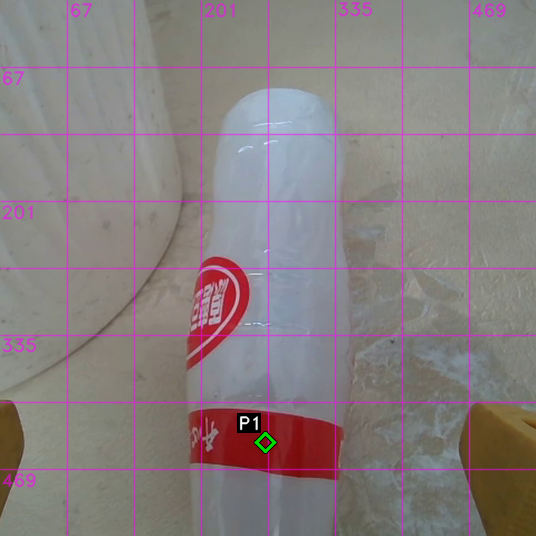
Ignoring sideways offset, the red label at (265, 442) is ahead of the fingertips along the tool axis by 12 mm.
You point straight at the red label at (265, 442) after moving 6 mm to the right and 19 mm down.
